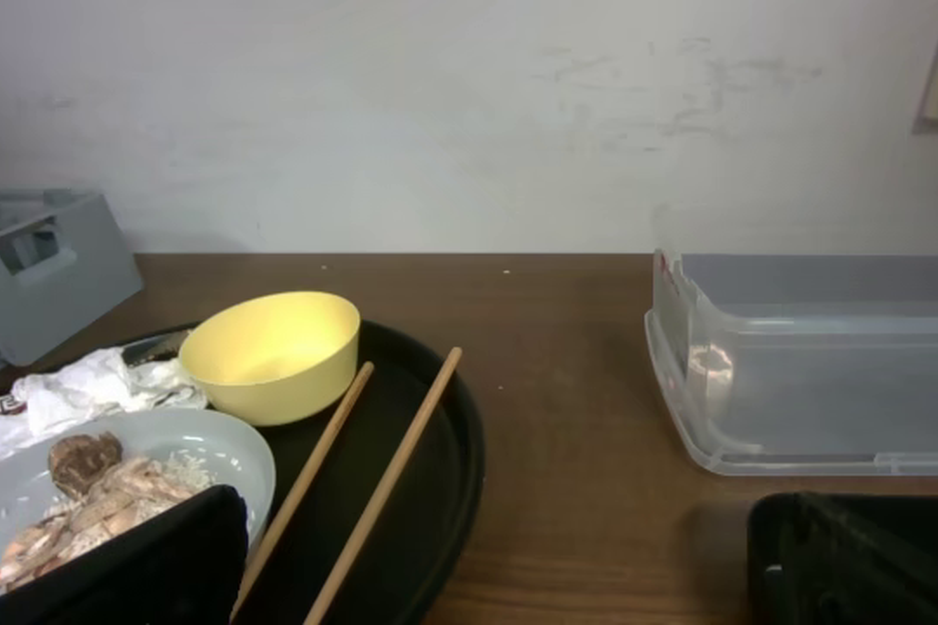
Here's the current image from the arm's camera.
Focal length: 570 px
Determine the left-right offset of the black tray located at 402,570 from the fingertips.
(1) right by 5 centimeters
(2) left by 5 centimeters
2

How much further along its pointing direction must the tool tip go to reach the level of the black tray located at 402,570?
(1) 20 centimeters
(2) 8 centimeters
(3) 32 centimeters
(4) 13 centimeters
4

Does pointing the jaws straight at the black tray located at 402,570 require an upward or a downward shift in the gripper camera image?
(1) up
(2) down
2

